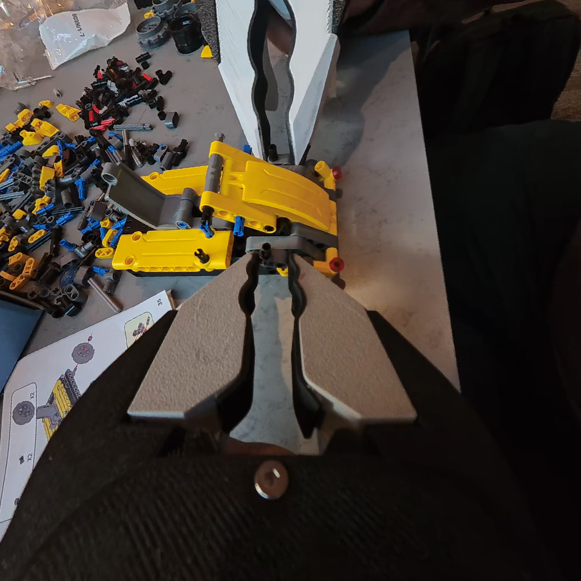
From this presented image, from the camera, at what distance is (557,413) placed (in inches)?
9.46

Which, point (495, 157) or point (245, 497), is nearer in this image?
point (245, 497)

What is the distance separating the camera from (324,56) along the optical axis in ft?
0.47

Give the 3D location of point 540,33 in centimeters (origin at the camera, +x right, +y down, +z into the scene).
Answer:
(47.5, -49.2, 54.9)

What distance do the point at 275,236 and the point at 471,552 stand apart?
12.7 centimetres

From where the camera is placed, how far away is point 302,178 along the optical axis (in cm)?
15.1

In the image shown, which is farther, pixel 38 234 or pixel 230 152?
pixel 38 234

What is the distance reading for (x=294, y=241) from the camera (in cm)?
14.4

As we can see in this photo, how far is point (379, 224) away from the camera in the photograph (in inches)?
7.02

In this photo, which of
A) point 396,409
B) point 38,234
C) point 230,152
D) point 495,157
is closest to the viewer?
point 396,409

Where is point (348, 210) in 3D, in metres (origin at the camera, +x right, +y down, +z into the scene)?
(0.038, -0.054, 0.186)

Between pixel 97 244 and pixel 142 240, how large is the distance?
71mm

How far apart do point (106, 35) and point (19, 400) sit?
400 mm

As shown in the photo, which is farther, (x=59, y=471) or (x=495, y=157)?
(x=495, y=157)

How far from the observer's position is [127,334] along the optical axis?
0.18 meters

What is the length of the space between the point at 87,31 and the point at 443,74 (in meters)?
0.68

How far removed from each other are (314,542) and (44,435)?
198mm

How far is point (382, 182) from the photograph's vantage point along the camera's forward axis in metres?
0.19

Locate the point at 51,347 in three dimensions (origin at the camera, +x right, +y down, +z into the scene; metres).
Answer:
(-0.162, 0.038, 0.183)

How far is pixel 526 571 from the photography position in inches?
1.80

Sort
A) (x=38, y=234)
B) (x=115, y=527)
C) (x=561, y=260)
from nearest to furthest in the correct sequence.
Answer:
(x=115, y=527) → (x=38, y=234) → (x=561, y=260)

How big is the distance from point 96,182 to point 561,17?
84.9 cm

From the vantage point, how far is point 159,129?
0.814ft
